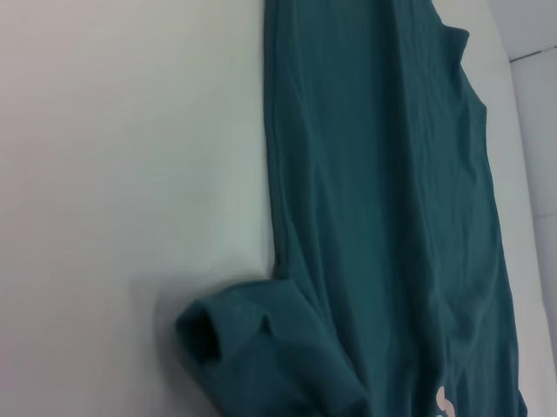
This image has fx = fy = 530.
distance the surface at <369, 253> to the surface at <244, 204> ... 11.7 cm
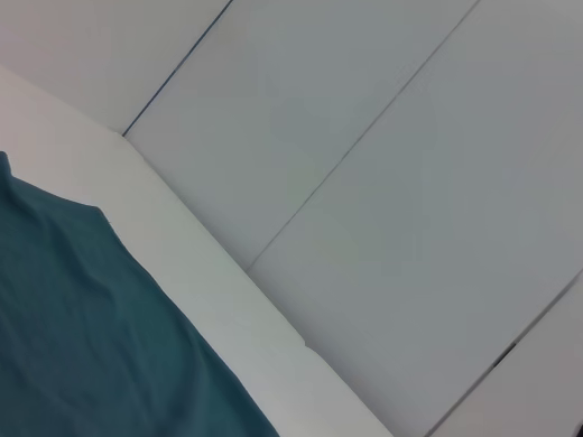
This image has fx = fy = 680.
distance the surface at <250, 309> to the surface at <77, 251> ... 34.2 cm
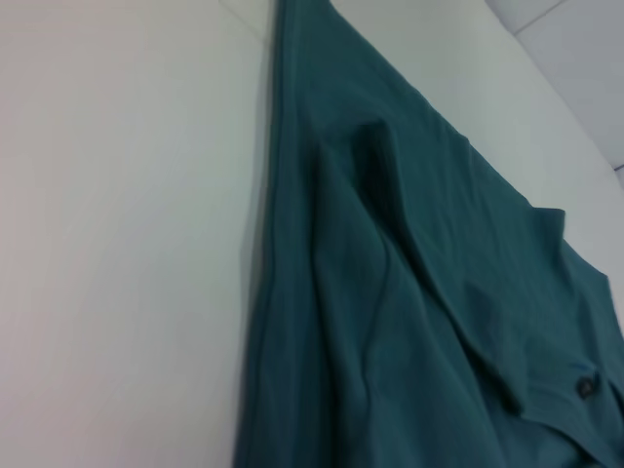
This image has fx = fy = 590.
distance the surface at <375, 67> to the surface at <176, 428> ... 33.4 cm
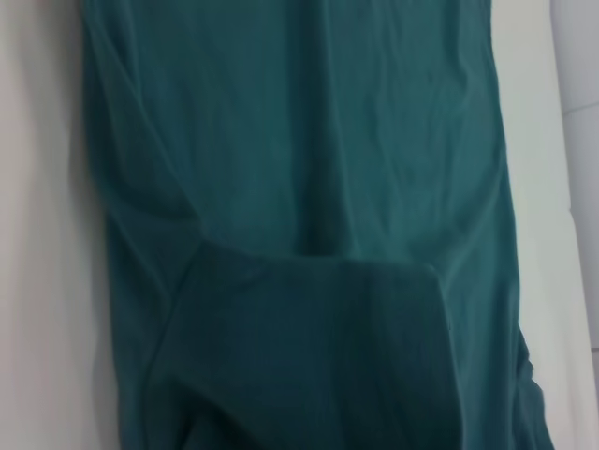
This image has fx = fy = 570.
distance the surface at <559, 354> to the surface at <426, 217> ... 35.6 cm
